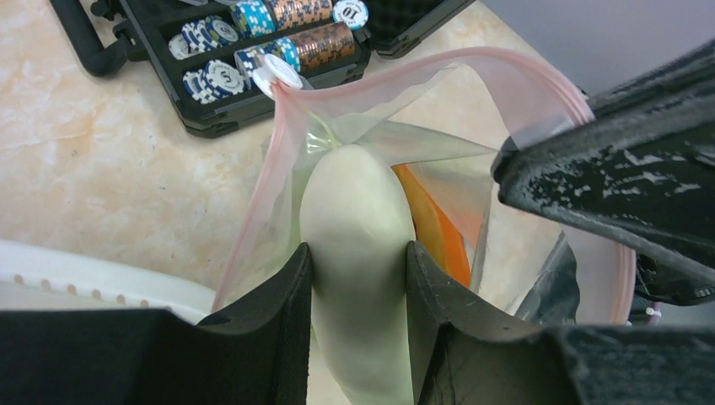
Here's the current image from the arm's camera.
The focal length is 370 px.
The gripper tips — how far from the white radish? 0.025 meters.
